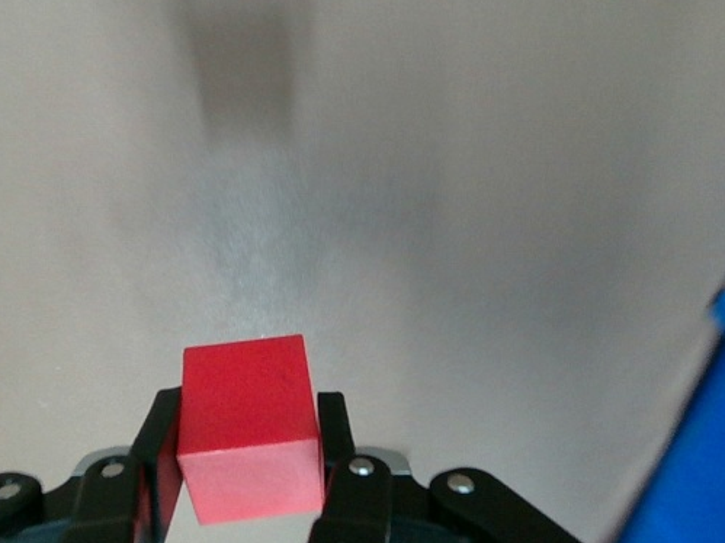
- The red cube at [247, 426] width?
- Approximately 34 mm.
